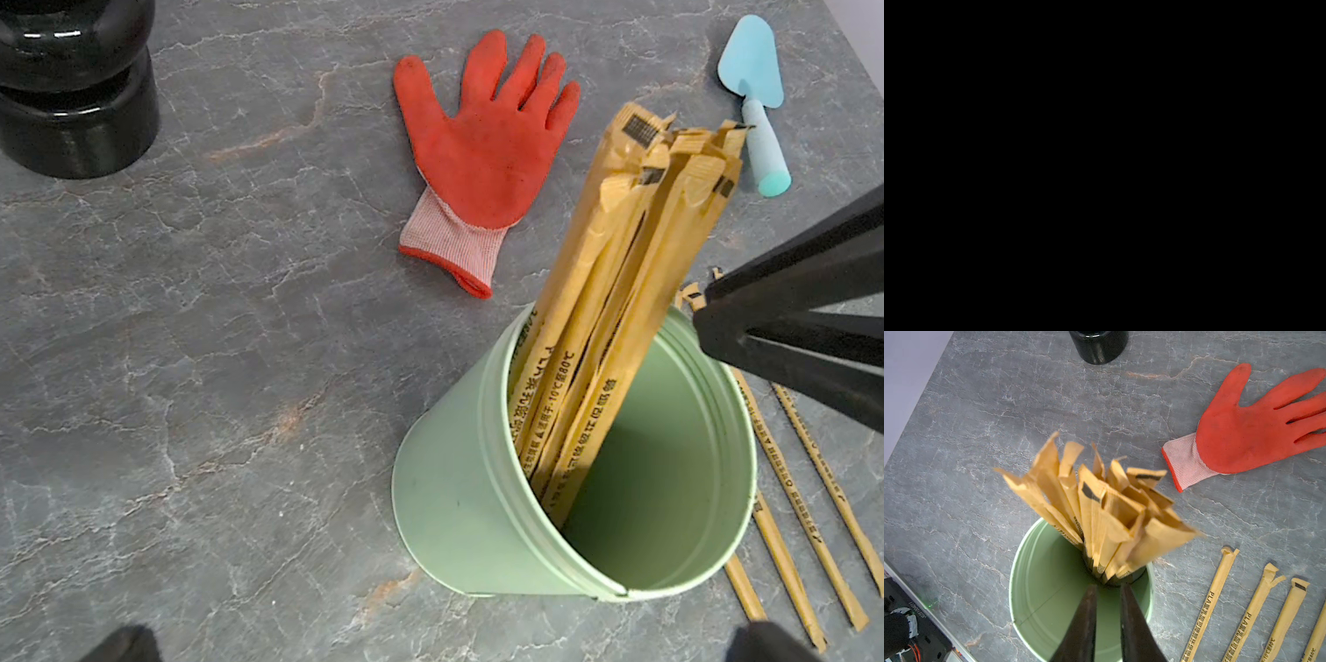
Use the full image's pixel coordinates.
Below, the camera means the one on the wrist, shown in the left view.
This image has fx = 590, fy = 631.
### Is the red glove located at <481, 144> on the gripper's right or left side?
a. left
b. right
b.

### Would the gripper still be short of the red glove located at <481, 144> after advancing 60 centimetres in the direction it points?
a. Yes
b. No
b.

